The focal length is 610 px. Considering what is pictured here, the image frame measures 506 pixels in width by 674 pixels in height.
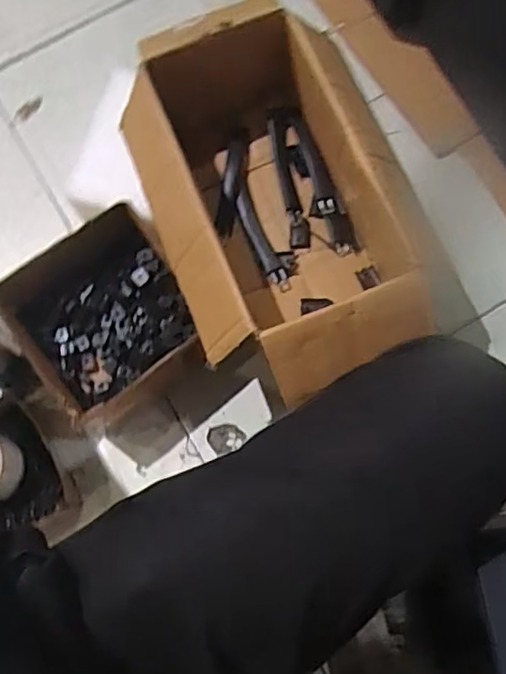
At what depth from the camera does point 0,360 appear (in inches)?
34.37

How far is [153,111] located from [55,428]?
465 millimetres

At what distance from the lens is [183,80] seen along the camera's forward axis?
90.1 cm

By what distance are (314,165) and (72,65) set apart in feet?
1.528

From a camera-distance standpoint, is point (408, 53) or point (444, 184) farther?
point (408, 53)

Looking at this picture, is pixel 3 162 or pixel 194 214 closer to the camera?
pixel 194 214

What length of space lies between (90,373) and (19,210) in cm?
30.1

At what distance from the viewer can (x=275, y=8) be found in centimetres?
78.8

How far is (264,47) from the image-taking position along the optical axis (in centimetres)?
81.2

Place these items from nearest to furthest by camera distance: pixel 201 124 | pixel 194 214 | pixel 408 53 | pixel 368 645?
pixel 368 645 < pixel 194 214 < pixel 201 124 < pixel 408 53

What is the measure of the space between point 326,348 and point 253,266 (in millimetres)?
218

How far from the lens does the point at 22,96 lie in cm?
108.6

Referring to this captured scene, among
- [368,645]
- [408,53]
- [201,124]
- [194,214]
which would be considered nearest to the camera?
[368,645]

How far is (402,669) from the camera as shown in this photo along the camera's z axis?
66.6cm

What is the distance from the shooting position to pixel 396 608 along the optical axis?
65.7cm

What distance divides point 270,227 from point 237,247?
0.178 ft

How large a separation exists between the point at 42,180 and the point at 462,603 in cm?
84.8

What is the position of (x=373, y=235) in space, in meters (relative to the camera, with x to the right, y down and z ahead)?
(0.173, -0.144, 0.862)

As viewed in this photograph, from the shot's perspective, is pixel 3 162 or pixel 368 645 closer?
pixel 368 645

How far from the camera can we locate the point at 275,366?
699 millimetres

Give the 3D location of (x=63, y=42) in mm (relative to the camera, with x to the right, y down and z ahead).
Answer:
(-330, -515, 1105)

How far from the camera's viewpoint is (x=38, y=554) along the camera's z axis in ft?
1.385

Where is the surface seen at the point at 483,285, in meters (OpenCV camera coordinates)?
(0.357, -0.078, 0.918)
